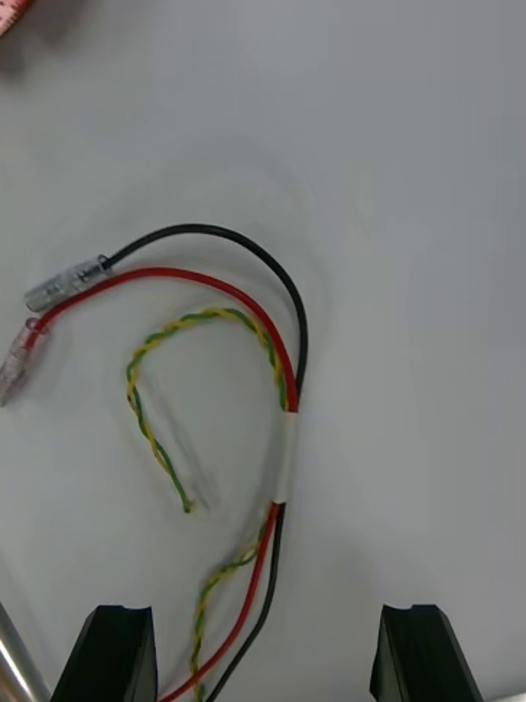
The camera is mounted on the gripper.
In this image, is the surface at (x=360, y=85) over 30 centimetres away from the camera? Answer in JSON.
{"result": false}
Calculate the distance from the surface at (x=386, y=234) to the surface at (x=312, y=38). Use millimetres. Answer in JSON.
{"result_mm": 43}
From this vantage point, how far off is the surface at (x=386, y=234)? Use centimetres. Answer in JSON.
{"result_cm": 12.6}
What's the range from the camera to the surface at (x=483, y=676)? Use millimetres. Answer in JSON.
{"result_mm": 165}
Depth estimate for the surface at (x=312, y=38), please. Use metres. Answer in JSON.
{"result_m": 0.114}
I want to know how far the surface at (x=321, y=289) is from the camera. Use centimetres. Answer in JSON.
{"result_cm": 13.0}
